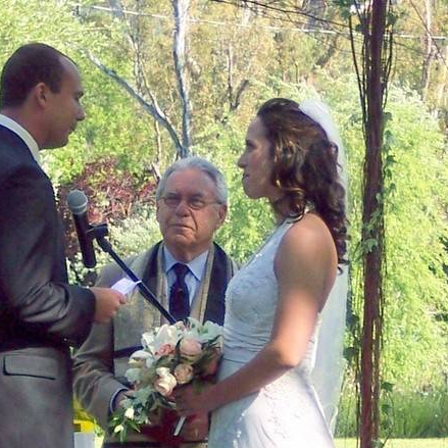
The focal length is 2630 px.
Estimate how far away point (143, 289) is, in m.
8.320
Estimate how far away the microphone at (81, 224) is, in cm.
833.6
